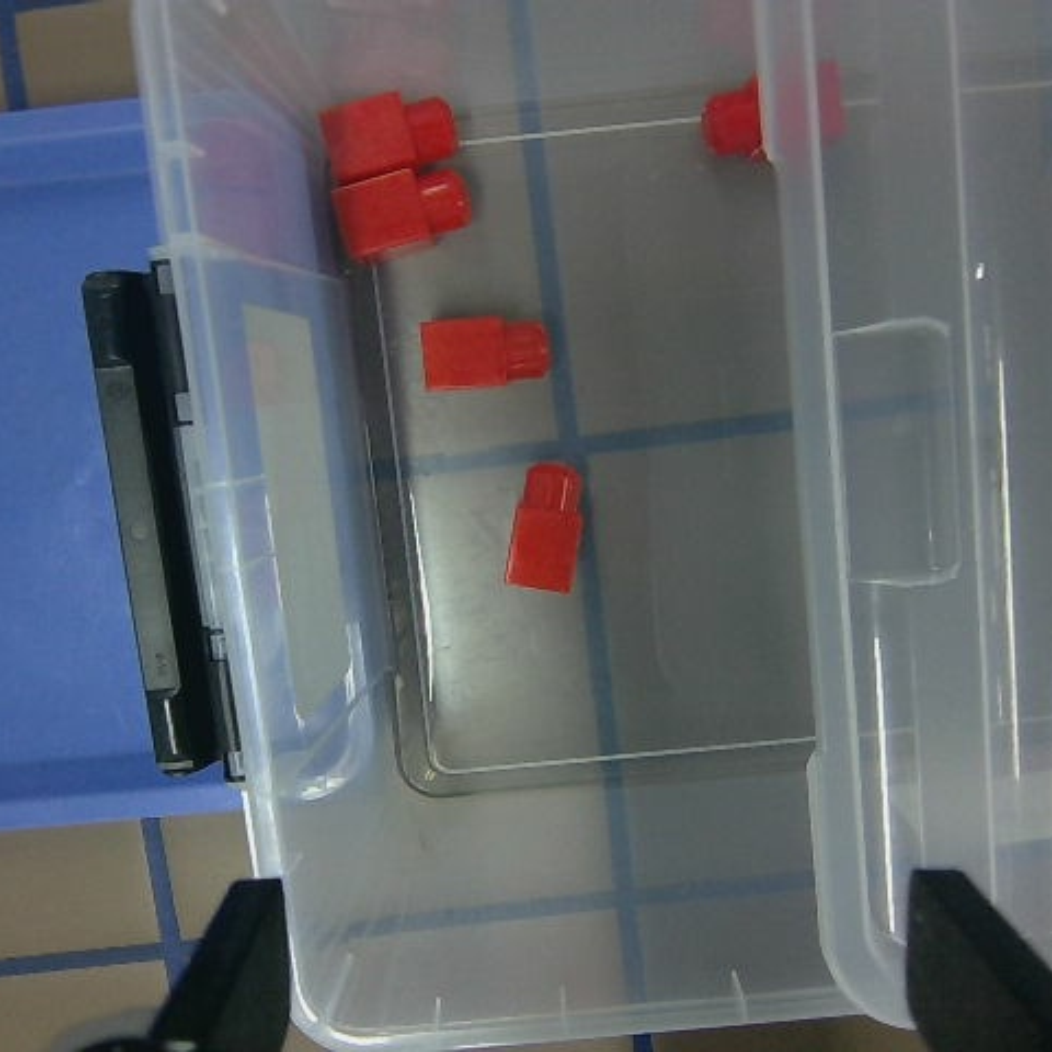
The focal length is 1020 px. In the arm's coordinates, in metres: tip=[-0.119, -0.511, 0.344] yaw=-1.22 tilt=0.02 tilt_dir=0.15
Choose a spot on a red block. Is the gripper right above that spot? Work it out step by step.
Red block: pixel (546, 531)
Going straight down, the gripper lands at: (541, 593)
Offset right in the image ≈ 0.003 m
Offset up in the image ≈ 0.028 m
Image right, in the arm's axes = (cos(yaw), sin(yaw)) = (cos(-1.22), sin(-1.22)) = (0.344, -0.939)
Image up, in the arm's axes = (-sin(yaw), cos(yaw)) = (0.939, 0.344)
Move = offset right * image right + offset up * image up = 0.003 * (0.344, -0.939) + 0.028 * (0.939, 0.344) = (0.027, 0.007) m
Goal = tip + move = (-0.119, -0.511) + (0.027, 0.007) = (-0.092, -0.504) m
Length of the move = sqrt(0.027^2 + 0.007^2) = 0.028 m
Lined up (within 0.02 m)? 0.028 >= 0.02, so no
